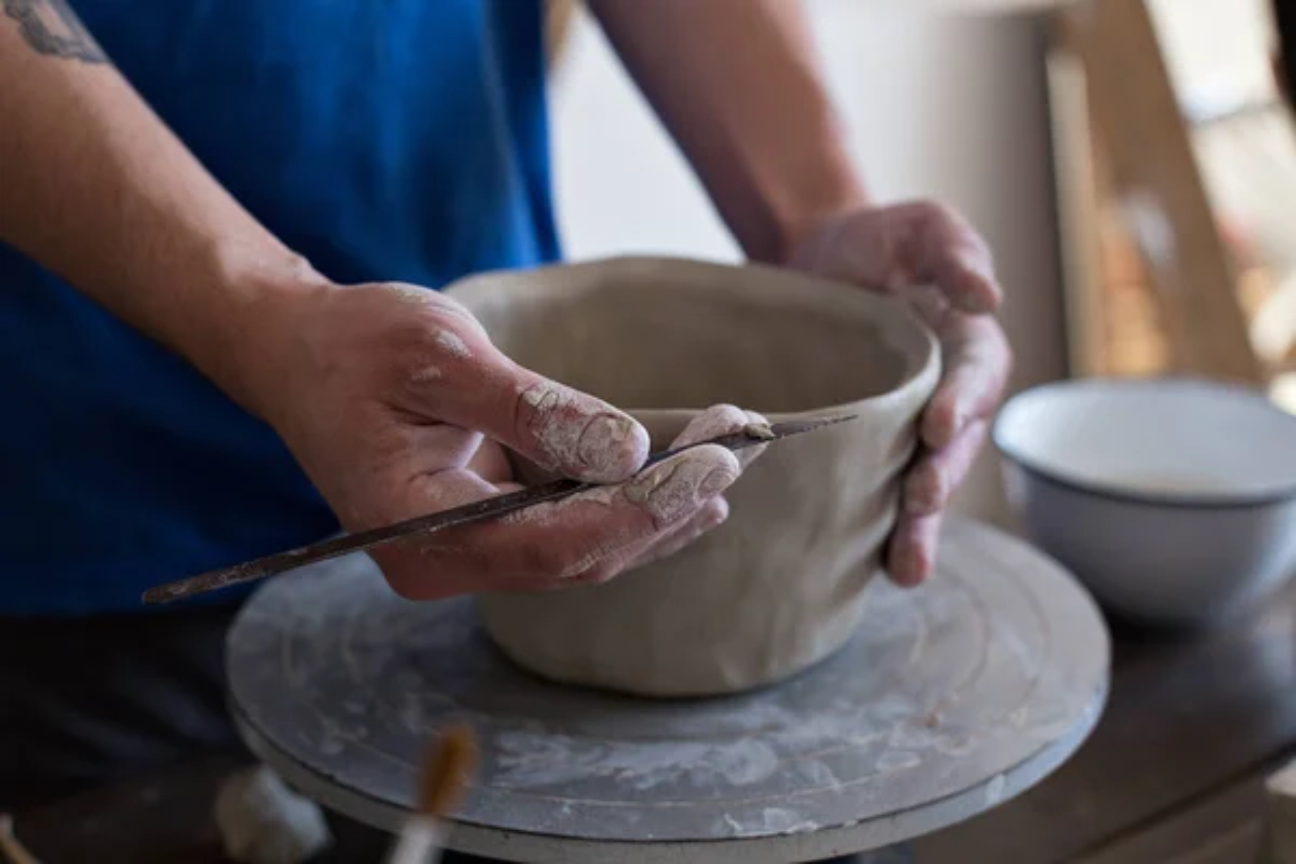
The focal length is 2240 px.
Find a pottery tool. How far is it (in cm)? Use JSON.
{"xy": [448, 519], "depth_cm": 58.2}
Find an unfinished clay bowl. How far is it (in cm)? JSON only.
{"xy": [776, 502], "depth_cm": 65.7}
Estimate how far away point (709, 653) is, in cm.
67.9
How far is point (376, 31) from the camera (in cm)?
82.6
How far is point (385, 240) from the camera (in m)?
0.834
